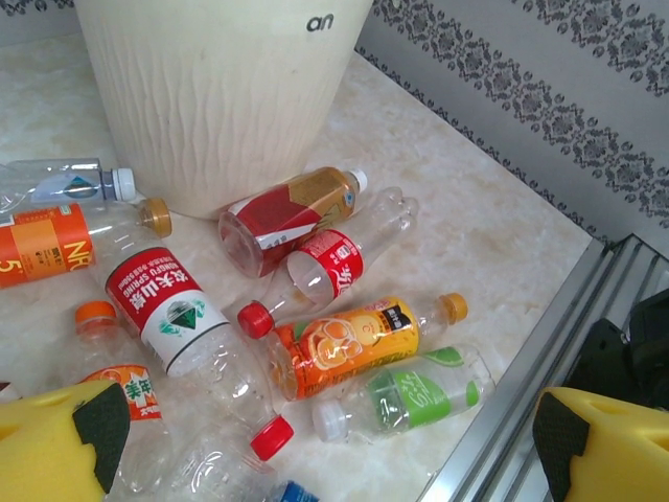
<question>What's the camera-distance offset of the table located at (491, 209) beyond the spot at pixel (566, 477)?
[a] 504 millimeters
[b] 252 millimeters</question>
<answer>a</answer>
<question>How far from the bin located at (209, 94) is the table located at (491, 209)?
[a] 433 millimeters
[b] 699 millimeters</question>
<answer>a</answer>
<question>What is the distance between the camera and the bin located at (209, 94)?
[a] 151 millimeters
[b] 307 millimeters</question>
<answer>b</answer>
<question>distance camera the spot at pixel (437, 451)
[a] 106 millimeters
[b] 373 millimeters
[c] 199 millimeters</question>
<answer>b</answer>
<question>Looking at this photo, is the spot at pixel (278, 279) or the spot at pixel (628, 25) farther from where the picture was taken?
[a] the spot at pixel (278, 279)
[b] the spot at pixel (628, 25)</question>
<answer>b</answer>
<question>depth of the spot at pixel (641, 229)
[a] 1162 millimeters
[b] 632 millimeters</question>
<answer>b</answer>
<question>Find the depth of the spot at pixel (109, 442).
[a] 190 millimeters
[b] 40 millimeters
[c] 87 millimeters
[d] 417 millimeters</question>
<answer>c</answer>
